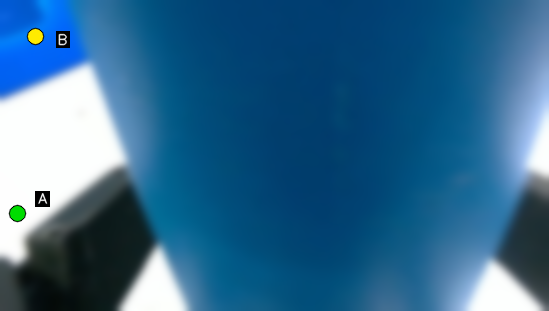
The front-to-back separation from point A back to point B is 10.7 centimetres.
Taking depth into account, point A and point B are 18.4 centimetres apart.
